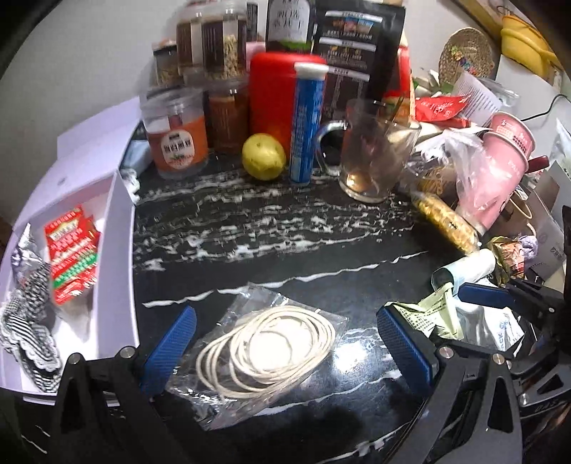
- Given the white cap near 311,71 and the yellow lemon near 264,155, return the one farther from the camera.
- Probably the yellow lemon.
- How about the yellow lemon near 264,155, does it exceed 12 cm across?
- Nope
